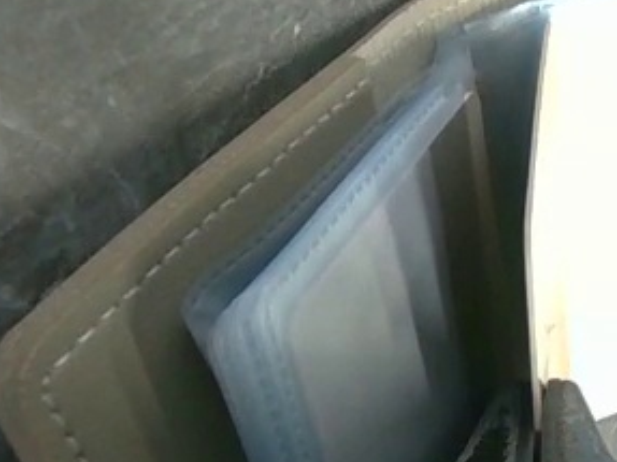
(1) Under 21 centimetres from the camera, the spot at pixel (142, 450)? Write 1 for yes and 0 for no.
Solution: 1
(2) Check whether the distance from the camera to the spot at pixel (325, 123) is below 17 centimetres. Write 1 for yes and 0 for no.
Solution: 1
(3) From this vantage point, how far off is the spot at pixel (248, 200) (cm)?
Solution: approximately 10.9 centimetres
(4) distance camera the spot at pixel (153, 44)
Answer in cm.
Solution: approximately 10.2 centimetres
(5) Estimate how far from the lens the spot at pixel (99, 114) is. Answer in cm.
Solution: approximately 9.9 centimetres
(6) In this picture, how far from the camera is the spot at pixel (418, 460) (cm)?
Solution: approximately 12.3 centimetres
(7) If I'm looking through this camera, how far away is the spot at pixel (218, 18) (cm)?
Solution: approximately 10.7 centimetres
